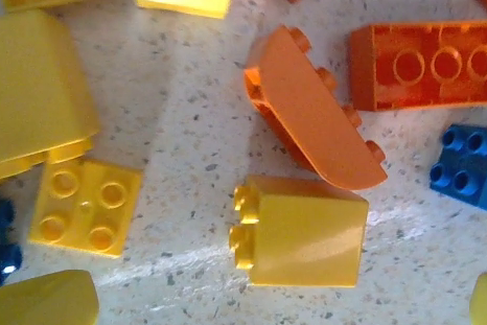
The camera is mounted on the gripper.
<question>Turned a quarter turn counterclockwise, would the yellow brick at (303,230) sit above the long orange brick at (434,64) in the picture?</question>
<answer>no</answer>
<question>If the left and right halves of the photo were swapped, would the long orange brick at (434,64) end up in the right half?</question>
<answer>no</answer>
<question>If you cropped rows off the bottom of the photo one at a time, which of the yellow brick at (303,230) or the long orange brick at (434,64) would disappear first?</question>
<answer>the yellow brick</answer>
